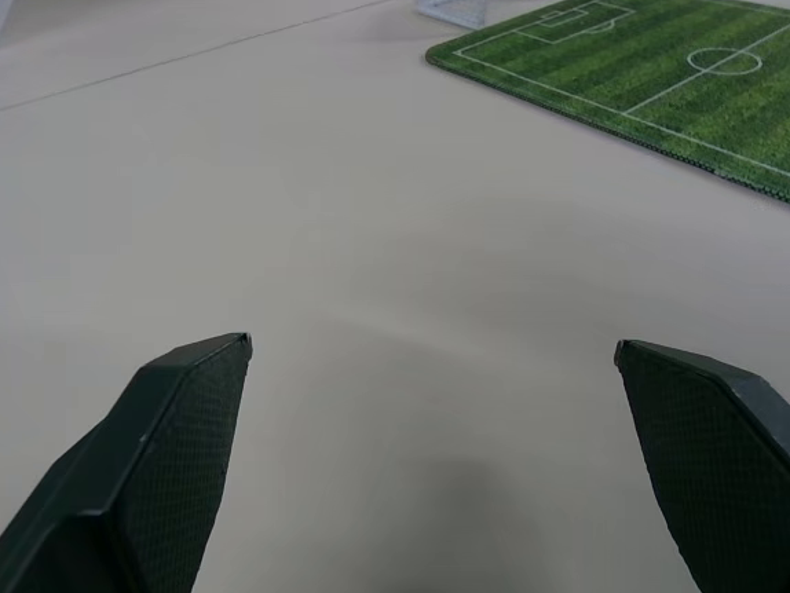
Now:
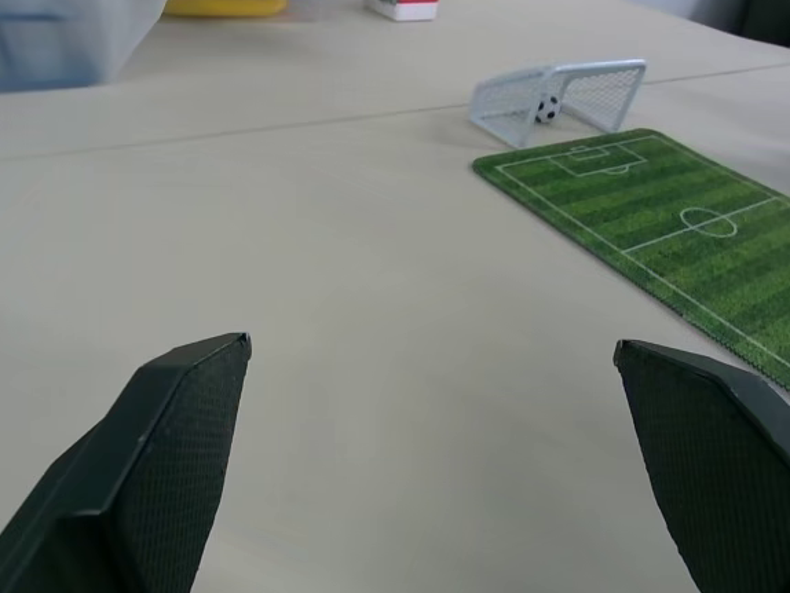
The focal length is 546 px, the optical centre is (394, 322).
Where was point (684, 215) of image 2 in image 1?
[693, 59]
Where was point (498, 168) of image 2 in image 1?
[457, 53]
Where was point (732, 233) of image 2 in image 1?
[757, 66]
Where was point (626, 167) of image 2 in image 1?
[611, 22]
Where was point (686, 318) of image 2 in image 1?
[719, 174]
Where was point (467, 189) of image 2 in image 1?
[425, 85]
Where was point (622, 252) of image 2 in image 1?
[624, 114]
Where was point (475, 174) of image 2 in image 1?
[430, 64]
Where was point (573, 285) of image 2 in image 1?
[568, 163]
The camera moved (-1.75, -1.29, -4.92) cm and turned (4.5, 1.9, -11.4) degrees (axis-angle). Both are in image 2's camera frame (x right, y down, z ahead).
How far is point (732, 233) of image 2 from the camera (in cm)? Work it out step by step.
Match in image 1: (757, 66)
Lens distortion: small
With the camera's turn undone = (757, 66) rotated by (-4.5, -1.9, 11.4) degrees = (759, 191)
Parallax in y = 191 - 233 = -42 px
Pixels from centre = 191 - 322 = -131 px
Depth = (focal length × move down - pixels from centre × move ahead) / parallax = (546 × (-1.29) - (-131) × (-4.92)) / (-42) = (-704.34 - 644.52) / (-42) = -1348.86 / (-42) = 32.1 cm
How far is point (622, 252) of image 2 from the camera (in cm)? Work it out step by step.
Match in image 1: (624, 114)
Lens distortion: small
With the camera's turn undone = (624, 114) rotated by (-4.5, -1.9, 11.4) degrees = (629, 209)
Parallax in y = 209 - 252 = -43 px
Pixels from centre = 209 - 322 = -113 px
Depth = (focal length × move down - pixels from centre × move ahead) / parallax = (546 × (-1.29) - (-113) × (-4.92)) / (-43) = (-704.34 - 555.96) / (-43) = -1260.3 / (-43) = 29.3 cm
